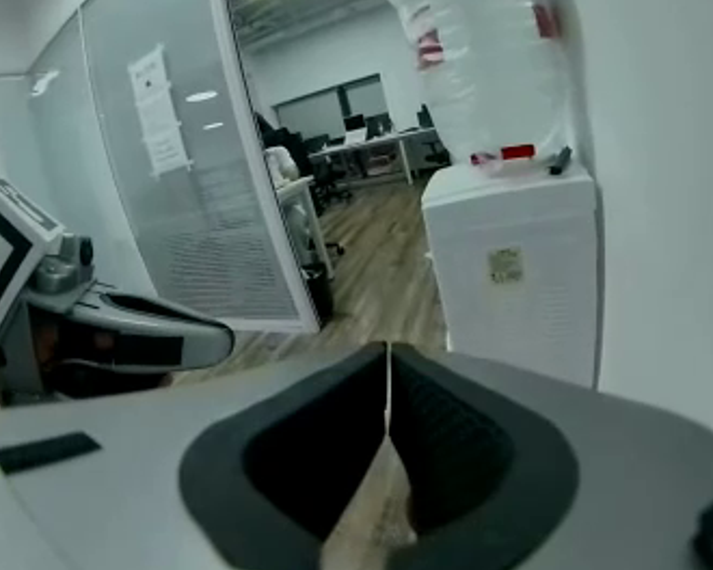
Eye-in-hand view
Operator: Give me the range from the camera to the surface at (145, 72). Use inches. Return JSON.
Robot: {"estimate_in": 54.9}
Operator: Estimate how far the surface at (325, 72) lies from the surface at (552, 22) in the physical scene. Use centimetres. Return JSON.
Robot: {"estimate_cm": 420.4}
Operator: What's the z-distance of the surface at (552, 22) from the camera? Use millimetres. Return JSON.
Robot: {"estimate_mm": 341}
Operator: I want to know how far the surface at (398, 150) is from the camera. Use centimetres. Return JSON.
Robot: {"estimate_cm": 414.1}
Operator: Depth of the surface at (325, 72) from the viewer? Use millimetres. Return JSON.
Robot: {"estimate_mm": 3704}
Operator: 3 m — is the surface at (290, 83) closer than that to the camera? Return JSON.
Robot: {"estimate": false}
